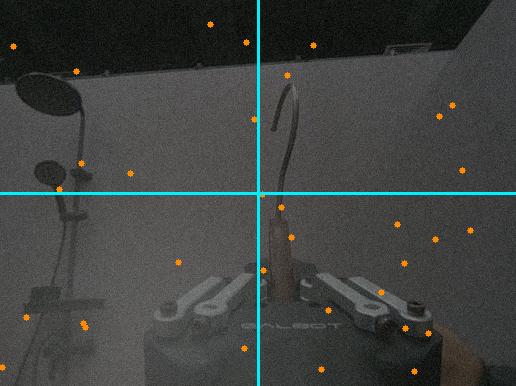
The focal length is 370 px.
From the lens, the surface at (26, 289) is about 1.54 meters away.
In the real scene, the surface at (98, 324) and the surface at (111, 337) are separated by 0.07 meters, point to point.
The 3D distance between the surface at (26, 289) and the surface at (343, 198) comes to 1.39 meters.
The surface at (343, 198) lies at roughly 1.62 meters from the camera.
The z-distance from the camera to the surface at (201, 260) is 1.56 meters.
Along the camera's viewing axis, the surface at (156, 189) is 1.65 meters out.
